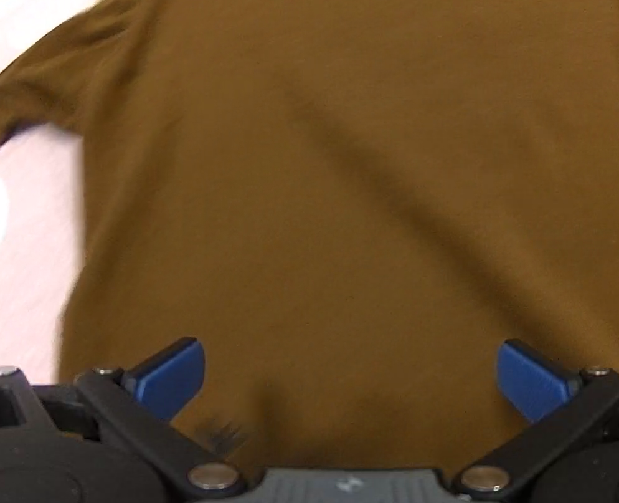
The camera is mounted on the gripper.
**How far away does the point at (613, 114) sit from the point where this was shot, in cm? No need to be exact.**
20 centimetres.

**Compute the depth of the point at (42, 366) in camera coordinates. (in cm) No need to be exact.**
22 centimetres.

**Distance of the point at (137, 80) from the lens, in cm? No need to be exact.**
25 centimetres.

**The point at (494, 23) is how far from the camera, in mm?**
221 millimetres.

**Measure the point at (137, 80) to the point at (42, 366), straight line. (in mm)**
172 millimetres.

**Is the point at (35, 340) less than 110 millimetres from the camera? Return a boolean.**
False

